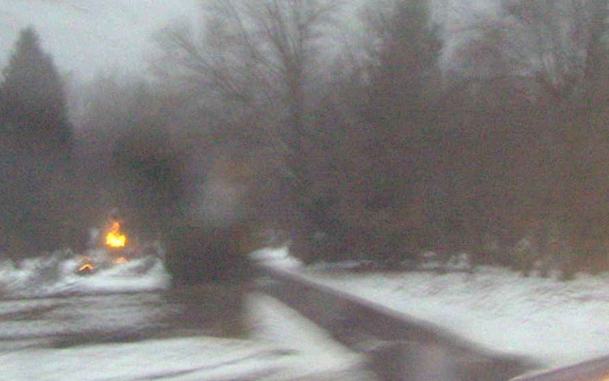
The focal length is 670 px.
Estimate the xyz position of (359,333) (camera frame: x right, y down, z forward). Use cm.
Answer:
(111, 279, 1361)

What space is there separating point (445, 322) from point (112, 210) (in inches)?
2425

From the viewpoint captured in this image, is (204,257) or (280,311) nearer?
(204,257)

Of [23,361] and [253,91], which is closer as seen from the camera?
[253,91]

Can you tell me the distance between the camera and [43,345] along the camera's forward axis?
1088 centimetres

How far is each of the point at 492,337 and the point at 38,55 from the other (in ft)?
37.9

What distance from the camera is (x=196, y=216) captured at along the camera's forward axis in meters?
14.6

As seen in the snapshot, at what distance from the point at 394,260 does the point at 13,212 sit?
2163 inches

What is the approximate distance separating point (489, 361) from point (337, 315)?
16.9 feet

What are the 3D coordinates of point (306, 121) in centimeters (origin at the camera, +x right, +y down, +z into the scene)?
(7, -366, 3758)

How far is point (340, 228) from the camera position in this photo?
109ft

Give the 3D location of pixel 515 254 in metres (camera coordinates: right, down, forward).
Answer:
(11.51, 3.41, 37.86)

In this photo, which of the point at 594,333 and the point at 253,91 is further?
the point at 594,333

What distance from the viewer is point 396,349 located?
12293 mm

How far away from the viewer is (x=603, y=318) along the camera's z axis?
15.7 meters

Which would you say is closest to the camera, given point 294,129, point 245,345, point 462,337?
point 245,345

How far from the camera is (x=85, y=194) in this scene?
76.6 meters

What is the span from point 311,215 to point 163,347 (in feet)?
76.7

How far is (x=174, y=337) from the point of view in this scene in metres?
11.6

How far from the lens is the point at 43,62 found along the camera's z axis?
13.3 feet

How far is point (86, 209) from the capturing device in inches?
2843

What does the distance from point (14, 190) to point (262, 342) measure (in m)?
68.2

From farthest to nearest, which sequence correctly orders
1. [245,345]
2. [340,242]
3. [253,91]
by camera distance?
[340,242]
[245,345]
[253,91]
